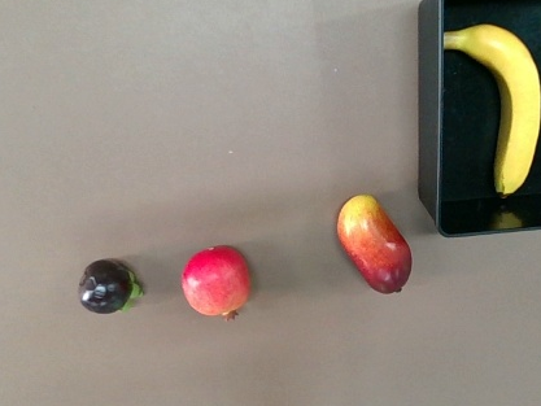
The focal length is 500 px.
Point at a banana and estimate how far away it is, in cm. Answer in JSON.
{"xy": [489, 44], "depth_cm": 50.4}
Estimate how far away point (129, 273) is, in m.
0.589
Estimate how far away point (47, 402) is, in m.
0.682
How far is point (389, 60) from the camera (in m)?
0.541
